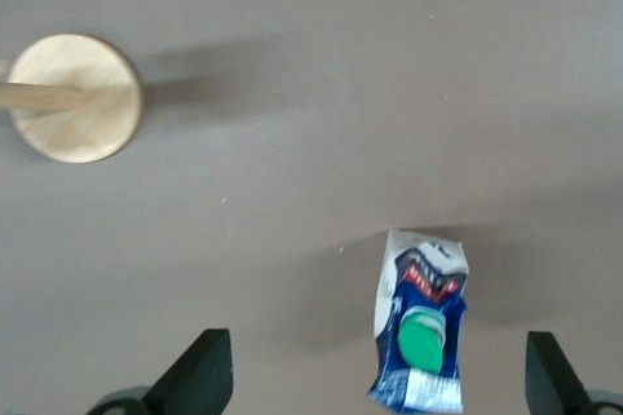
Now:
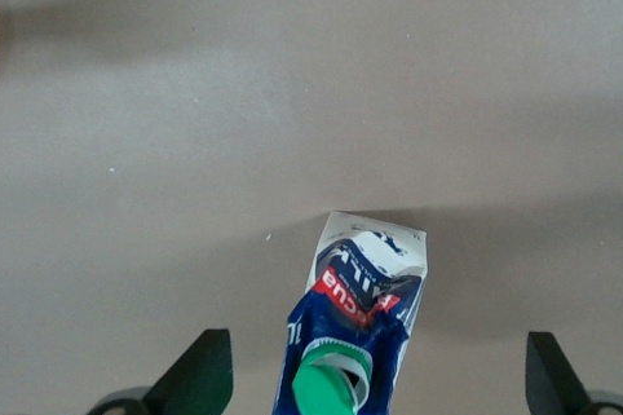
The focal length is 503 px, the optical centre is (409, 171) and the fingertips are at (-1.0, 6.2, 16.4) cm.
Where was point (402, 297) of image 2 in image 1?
[459, 284]
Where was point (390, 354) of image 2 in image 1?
[457, 318]
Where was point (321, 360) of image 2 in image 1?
[416, 320]
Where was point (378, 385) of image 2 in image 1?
[449, 338]
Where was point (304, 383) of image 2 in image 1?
[406, 335]
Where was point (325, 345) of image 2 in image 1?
[417, 311]
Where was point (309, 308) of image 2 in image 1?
[405, 289]
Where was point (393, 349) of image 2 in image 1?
[458, 315]
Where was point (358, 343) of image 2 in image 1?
[438, 309]
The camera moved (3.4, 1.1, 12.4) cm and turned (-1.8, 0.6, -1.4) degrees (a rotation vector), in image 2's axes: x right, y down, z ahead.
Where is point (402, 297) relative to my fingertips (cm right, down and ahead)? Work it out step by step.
In image 1: (459, 284)
Lens distortion: small
Without the rotation = (459, 284) rotated by (1.8, -0.6, 1.4) degrees = (451, 269)
Shift in x = 451 - 402 = 49 px
Pixels from centre = 451 - 409 = 42 px
Depth = (focal length * move right - pixels from centre * move ahead) / shift = (503 * 3.4 - 42 * 12.4) / 49 = (1710.2 - 520.8) / 49 = 1189.4 / 49 = 24.3 cm
Right of the camera = (x - centre x) * depth / focal length = (402 - 409) * 24.3 / 503 = -0.3 cm
Down from the camera = (y - centre y) * depth / focal length = (297 - 171) * 24.3 / 503 = 6.1 cm
Offset = (right, down, depth) - fingertips = (-0.3, 6.1, 24.3) - (-1.0, 6.2, 16.4) = (0.7, -0.1, 7.9) cm
Would closing now pinch that exact spot? no
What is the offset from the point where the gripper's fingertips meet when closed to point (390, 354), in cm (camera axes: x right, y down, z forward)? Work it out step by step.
In image 1: (457, 318)
Lens distortion: small
Without the rotation = (457, 318) rotated by (1.8, -0.6, 1.4) degrees = (448, 302)
Shift in x = 448 - 390 = 58 px
Pixels from centre = 448 - 409 = 39 px
Depth = (focal length * move right - pixels from centre * move ahead) / shift = (503 * 3.4 - 39 * 12.4) / 58 = (1710.2 - 483.6) / 58 = 1226.6 / 58 = 21.1 cm
Right of the camera = (x - centre x) * depth / focal length = (390 - 409) * 21.1 / 503 = -0.8 cm
Down from the camera = (y - centre y) * depth / focal length = (354 - 171) * 21.1 / 503 = 7.7 cm
Offset = (right, down, depth) - fingertips = (-0.8, 7.7, 21.1) - (-1.0, 6.2, 16.4) = (0.2, 1.5, 4.7) cm
Would closing now pinch that exact spot? no
